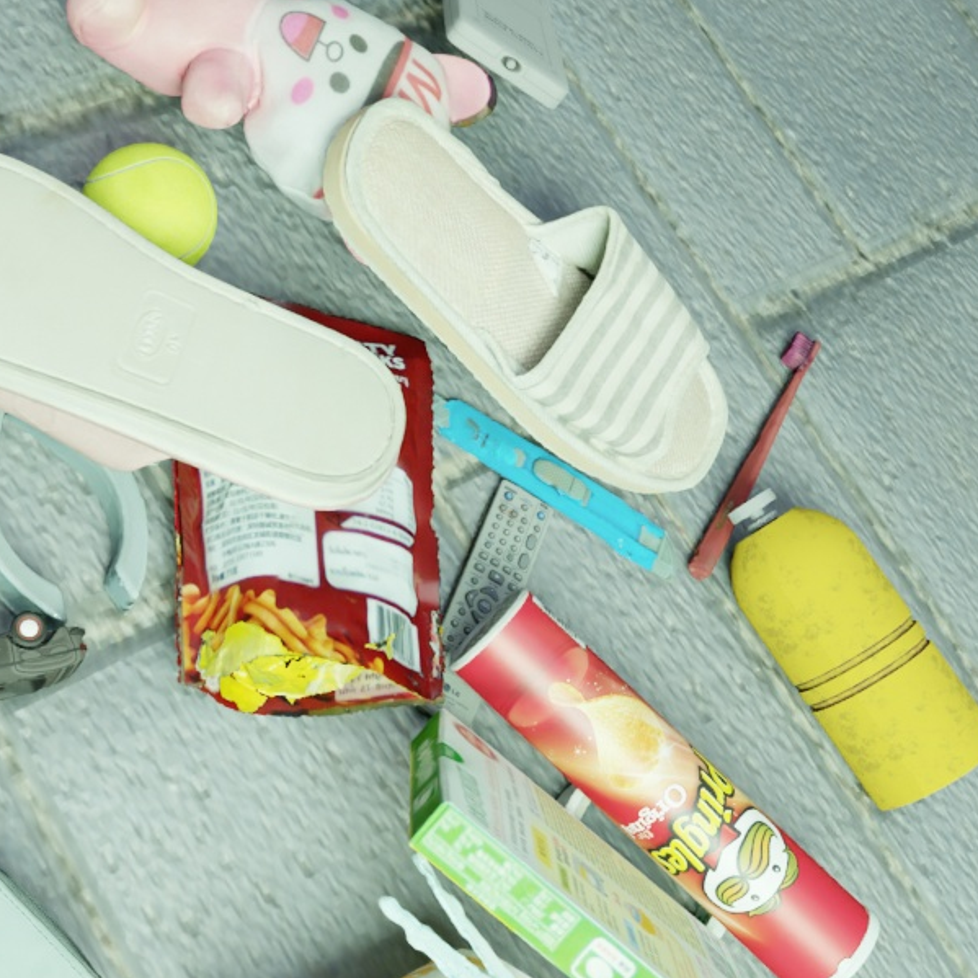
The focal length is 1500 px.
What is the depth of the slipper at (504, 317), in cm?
75.1
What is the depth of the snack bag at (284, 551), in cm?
68.8
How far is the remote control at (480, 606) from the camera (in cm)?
72.5
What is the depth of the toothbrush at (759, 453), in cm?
83.2
